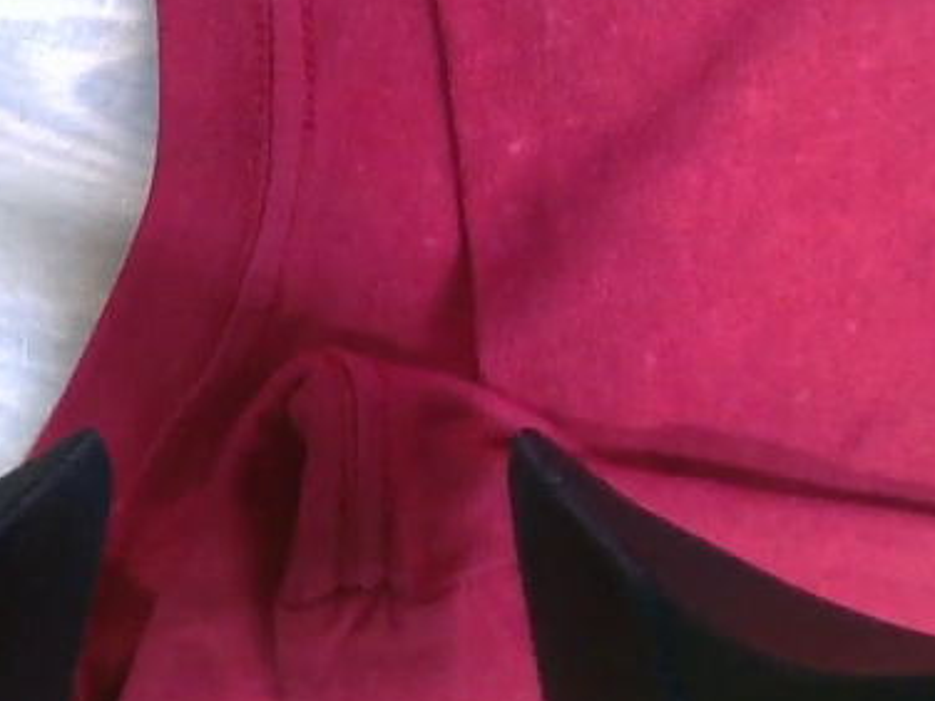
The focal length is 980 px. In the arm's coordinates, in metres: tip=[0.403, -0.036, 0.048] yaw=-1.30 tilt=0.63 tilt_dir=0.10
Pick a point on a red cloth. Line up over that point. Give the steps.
Red cloth: at (650, 88)
Spot straight below the gripper: (295, 418)
Gap right in the picture ≈ 0.064 m
Gap up in the picture ≈ 0.054 m
Picture right, in the arm's axes = (cos(yaw), sin(yaw)) = (cos(-1.30), sin(-1.30)) = (0.267, -0.964)
Picture up, in the arm's axes = (-sin(yaw), cos(yaw)) = (0.964, 0.267)
Move = gap right · picture right + gap up · picture up = 0.064 · (0.267, -0.964) + 0.054 · (0.964, 0.267) = (0.069, -0.047) m
Target = tip + move = (0.403, -0.036) + (0.069, -0.047) = (0.472, -0.083) m
Distance to move = √(0.069² + (-0.047)²) = 0.083 m
Already lined up (within 0.02 m)? 0.083 ≥ 0.02, so no
